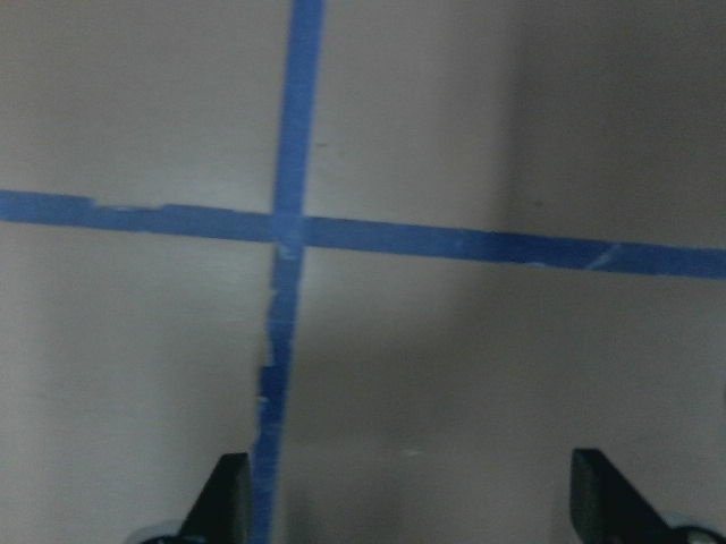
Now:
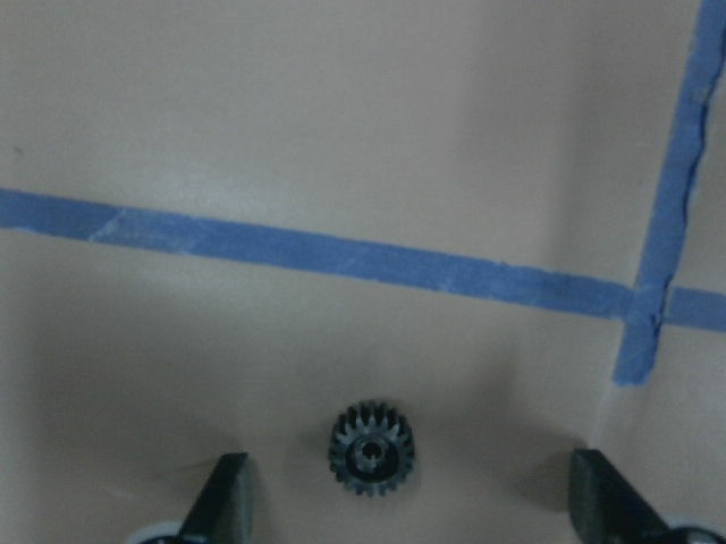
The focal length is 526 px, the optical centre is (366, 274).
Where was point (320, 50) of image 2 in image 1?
out of view
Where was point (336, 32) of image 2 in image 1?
out of view
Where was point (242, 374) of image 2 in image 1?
[697, 364]
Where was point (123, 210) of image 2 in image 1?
[614, 244]
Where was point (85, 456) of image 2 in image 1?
[569, 437]
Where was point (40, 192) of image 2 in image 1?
[550, 234]
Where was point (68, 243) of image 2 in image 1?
[570, 272]
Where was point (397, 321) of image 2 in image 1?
out of view
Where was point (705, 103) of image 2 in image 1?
out of view
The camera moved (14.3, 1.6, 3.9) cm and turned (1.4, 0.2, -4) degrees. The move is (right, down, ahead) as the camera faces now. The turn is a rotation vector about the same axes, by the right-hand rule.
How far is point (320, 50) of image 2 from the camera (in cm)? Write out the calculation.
Same point in image 1: out of view, so can't triangulate
Estimated depth ≈ 12.8 cm
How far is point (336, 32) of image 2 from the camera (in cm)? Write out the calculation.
Same point in image 1: out of view, so can't triangulate
Estimated depth ≈ 12.7 cm
